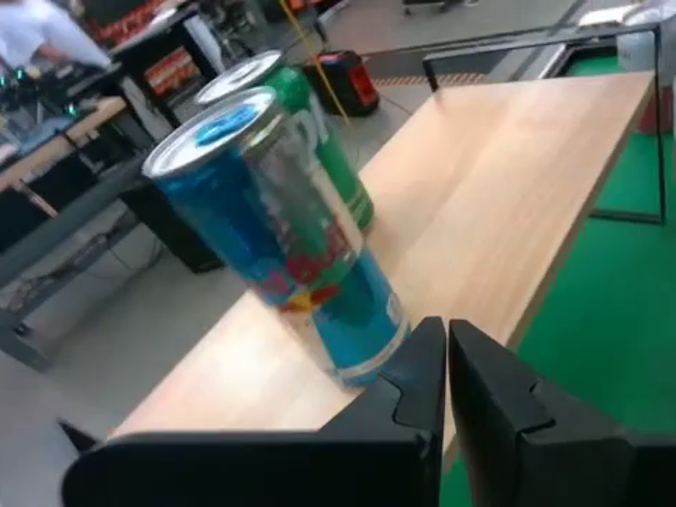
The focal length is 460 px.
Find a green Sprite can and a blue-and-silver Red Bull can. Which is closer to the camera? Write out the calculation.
Green Sprite can: at (264, 71), depth ≈ 24.5 cm
Blue-and-silver Red Bull can: at (233, 168), depth ≈ 14.9 cm
Depths: 14.9 < 24.5
Answer: blue-and-silver Red Bull can
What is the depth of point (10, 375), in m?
2.365
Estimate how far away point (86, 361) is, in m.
2.188
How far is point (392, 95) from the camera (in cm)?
305.0
